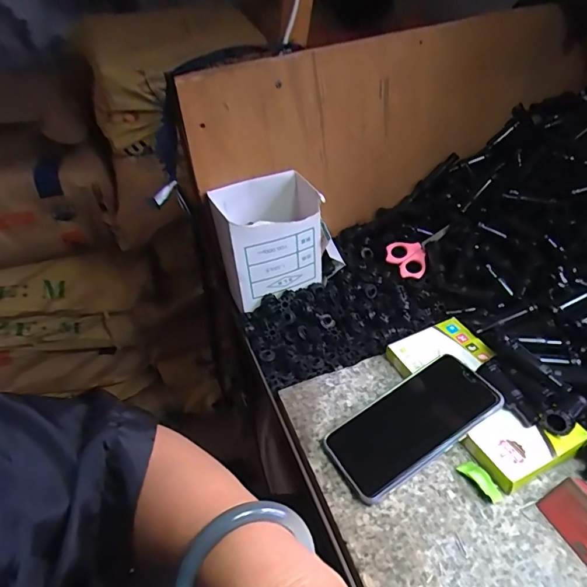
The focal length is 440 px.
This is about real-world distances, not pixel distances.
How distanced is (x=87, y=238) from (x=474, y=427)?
0.851 meters

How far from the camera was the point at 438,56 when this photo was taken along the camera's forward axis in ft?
1.884

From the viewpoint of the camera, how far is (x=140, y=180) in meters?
1.055

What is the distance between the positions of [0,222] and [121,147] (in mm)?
290

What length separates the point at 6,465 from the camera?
23.4 centimetres

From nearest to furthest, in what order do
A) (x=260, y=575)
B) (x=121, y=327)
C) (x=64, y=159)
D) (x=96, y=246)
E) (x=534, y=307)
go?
1. (x=260, y=575)
2. (x=534, y=307)
3. (x=64, y=159)
4. (x=96, y=246)
5. (x=121, y=327)

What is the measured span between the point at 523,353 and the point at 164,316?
89.6 cm

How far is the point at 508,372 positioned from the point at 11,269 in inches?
38.79

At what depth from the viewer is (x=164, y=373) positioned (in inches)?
51.45

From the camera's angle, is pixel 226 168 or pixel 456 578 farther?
pixel 226 168

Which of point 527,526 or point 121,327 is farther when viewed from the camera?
point 121,327

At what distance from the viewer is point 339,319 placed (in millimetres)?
556

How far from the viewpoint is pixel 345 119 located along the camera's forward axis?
1.847 ft

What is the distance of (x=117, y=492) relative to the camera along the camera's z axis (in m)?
0.267

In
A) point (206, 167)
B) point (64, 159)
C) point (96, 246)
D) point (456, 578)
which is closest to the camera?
point (456, 578)

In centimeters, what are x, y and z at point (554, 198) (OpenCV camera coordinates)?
(33.8, -12.4, 57.3)

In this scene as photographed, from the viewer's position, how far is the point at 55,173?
845 mm

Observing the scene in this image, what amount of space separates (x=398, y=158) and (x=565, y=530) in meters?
0.485

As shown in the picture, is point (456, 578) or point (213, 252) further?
point (213, 252)

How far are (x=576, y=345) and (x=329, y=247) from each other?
0.295m

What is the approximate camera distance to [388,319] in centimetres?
55.5

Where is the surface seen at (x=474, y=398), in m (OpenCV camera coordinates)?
(0.167, 0.097, 0.409)

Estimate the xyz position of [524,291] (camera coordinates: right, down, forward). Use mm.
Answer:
(268, -2, 514)
